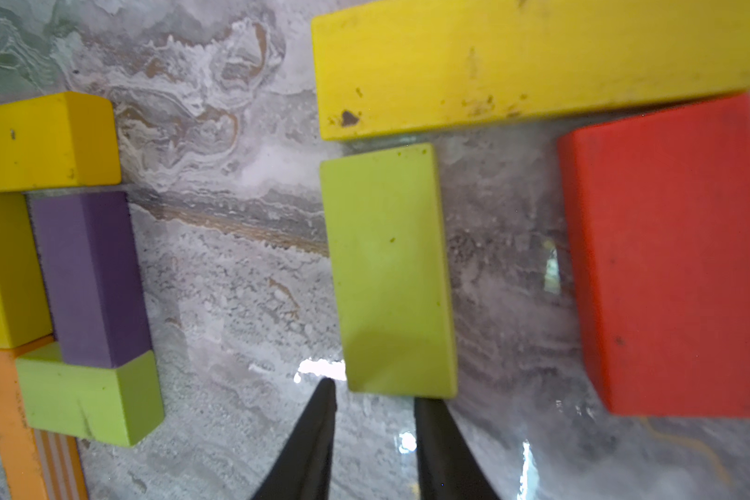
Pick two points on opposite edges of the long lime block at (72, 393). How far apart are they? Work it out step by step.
Physical size ≈ 6.1 cm
Edges: (20, 390), (162, 400)
Size in pixels = √((162 - 20)² + (400 - 390)²) = 142 px
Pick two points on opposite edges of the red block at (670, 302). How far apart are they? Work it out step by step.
Physical size ≈ 5.9 cm
Edges: (655, 112), (679, 416)
Size in pixels = √((679 - 655)² + (416 - 112)²) = 305 px
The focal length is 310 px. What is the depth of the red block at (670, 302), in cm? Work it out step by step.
Distance from the camera = focal length · physical size / size in pixels = 310 · 5.9 / 305 = 6.0 cm
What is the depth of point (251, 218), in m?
0.11
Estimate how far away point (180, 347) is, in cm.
12.4
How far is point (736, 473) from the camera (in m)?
0.08
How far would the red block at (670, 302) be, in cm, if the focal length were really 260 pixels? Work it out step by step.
Distance from the camera = focal length · physical size / size in pixels = 260 · 5.9 / 305 = 5.0 cm
